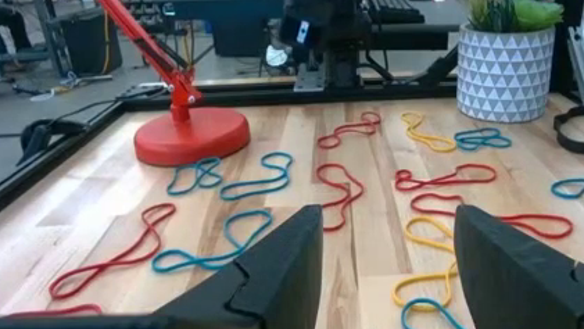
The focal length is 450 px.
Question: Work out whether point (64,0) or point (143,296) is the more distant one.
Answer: point (64,0)

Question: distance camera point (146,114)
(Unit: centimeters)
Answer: about 77.5 cm

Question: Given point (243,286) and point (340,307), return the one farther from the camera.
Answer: point (340,307)

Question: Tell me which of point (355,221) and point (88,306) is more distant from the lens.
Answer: point (355,221)

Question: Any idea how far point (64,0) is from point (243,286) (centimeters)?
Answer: about 470.7 cm

